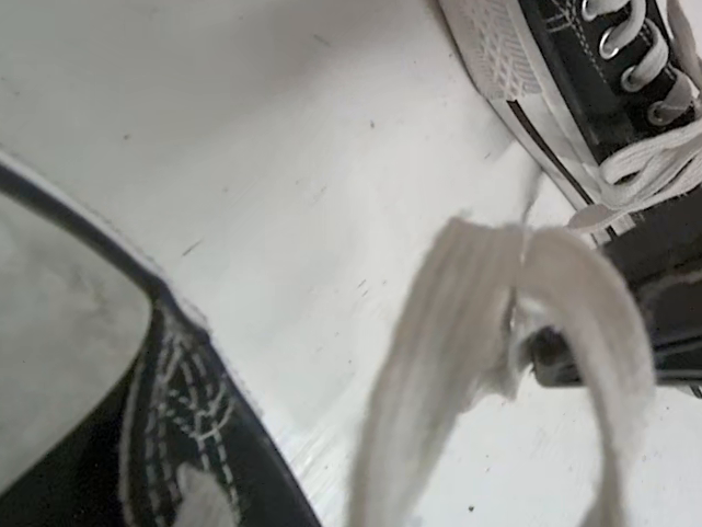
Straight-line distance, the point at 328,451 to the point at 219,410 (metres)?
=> 0.064
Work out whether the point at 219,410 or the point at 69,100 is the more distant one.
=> point at 69,100
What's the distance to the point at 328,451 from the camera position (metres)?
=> 0.181
